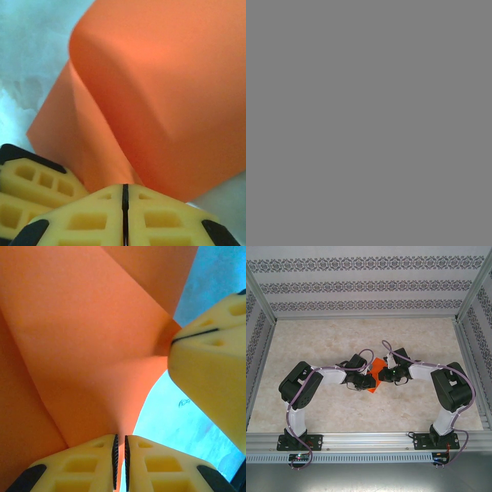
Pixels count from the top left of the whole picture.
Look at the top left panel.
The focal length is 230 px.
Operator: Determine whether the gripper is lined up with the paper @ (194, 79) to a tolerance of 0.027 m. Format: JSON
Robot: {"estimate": false}
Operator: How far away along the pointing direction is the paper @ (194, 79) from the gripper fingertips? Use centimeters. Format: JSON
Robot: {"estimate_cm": 1.6}
